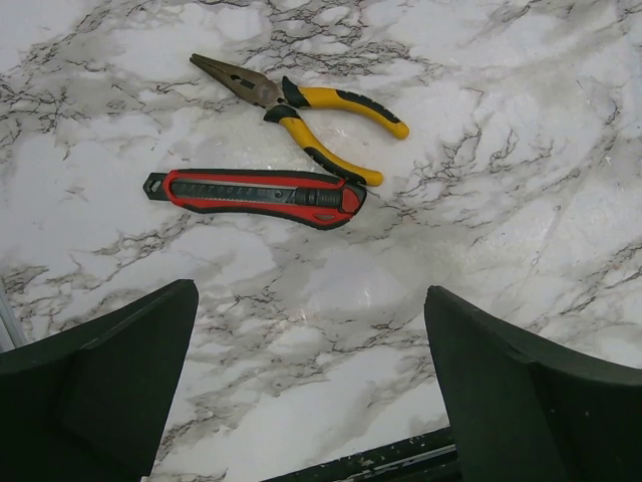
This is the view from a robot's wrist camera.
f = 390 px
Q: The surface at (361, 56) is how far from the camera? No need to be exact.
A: 286 millimeters
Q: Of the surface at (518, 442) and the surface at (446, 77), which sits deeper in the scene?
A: the surface at (446, 77)
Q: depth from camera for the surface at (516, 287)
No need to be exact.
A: 310 millimeters
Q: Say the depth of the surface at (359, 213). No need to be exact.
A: 302 millimeters
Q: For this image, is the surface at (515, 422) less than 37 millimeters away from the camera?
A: no
